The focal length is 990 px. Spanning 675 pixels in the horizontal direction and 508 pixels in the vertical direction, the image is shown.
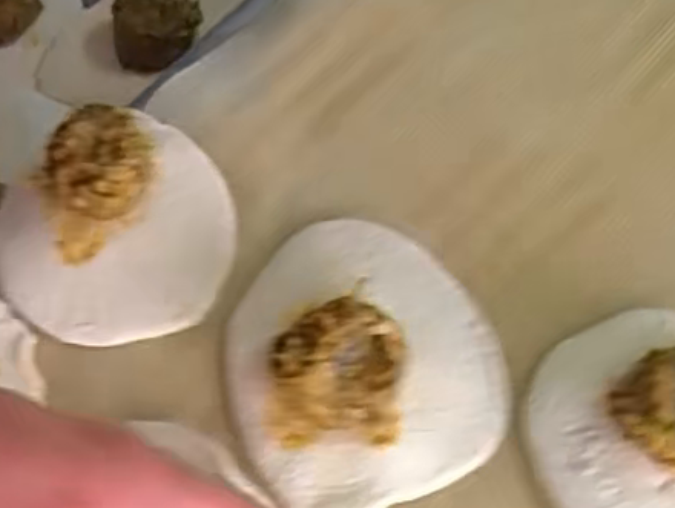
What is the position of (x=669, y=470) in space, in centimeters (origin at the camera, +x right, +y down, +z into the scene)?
(10.5, 6.8, 32.7)

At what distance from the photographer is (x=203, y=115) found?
39.2 centimetres

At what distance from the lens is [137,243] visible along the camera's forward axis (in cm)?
36.6

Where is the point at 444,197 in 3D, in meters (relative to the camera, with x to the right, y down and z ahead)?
(0.040, -0.021, 0.375)

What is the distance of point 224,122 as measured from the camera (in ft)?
1.284

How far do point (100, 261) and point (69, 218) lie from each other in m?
0.019

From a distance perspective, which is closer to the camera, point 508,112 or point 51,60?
point 508,112

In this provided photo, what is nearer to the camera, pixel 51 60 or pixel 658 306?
pixel 658 306

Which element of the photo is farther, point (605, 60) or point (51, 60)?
point (51, 60)

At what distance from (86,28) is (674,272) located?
302mm

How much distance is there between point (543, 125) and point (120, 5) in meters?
0.213

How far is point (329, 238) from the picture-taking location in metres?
0.367

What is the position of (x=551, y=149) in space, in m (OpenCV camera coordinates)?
(0.082, -0.040, 0.384)

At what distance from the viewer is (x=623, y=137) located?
0.388m

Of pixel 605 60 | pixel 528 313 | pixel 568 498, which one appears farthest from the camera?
pixel 605 60

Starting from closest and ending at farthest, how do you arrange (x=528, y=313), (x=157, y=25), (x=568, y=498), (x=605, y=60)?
1. (x=568, y=498)
2. (x=528, y=313)
3. (x=605, y=60)
4. (x=157, y=25)

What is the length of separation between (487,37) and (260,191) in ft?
0.383

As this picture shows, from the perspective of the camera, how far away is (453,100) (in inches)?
15.62

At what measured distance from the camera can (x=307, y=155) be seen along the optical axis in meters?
0.388

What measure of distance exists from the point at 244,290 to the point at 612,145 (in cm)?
15.2

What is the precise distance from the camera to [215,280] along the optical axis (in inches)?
14.27

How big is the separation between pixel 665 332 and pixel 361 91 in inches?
5.76

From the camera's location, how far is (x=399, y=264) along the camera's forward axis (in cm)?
36.4
